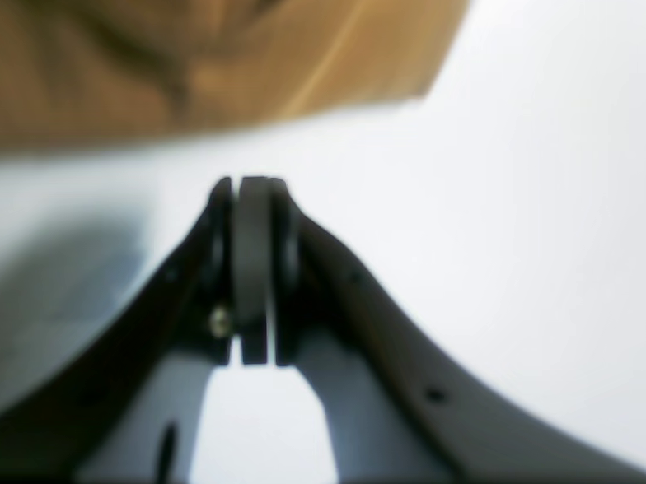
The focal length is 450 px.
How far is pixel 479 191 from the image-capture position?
0.179 metres

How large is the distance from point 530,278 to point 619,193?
4.5 cm

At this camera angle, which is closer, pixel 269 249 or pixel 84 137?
pixel 269 249

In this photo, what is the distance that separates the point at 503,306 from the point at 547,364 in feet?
0.145

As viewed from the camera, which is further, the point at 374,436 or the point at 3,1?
the point at 3,1

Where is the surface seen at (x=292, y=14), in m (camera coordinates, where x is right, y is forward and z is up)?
(-0.010, 0.137, 0.070)

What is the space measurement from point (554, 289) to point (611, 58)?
0.091 m

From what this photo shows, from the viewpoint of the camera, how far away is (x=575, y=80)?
16.6 cm

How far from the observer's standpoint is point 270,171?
6.22 inches

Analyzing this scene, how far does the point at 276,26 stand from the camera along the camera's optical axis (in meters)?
0.138

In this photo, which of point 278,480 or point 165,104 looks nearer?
point 165,104

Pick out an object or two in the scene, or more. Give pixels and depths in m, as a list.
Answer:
- T-shirt [185, 47]: 0.136 m

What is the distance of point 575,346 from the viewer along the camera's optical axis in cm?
22.3

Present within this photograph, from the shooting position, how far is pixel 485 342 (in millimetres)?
212

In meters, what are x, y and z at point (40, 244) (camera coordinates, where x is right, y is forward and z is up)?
(-0.106, 0.156, -0.001)

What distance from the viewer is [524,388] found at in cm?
22.9

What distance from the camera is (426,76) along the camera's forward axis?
0.156 meters

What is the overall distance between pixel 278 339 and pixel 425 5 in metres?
0.114
